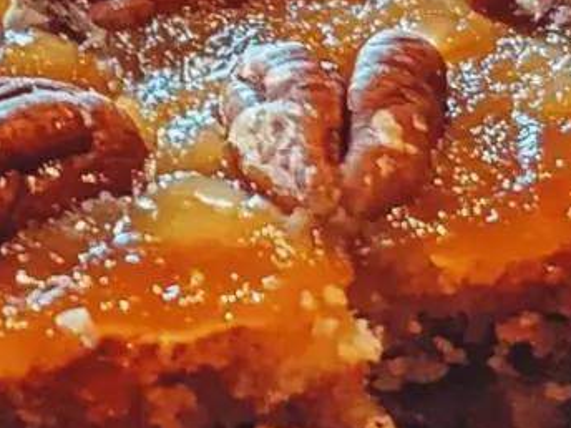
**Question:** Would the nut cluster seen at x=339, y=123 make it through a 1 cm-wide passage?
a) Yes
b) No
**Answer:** b

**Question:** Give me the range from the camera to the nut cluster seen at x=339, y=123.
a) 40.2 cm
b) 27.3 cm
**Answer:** b

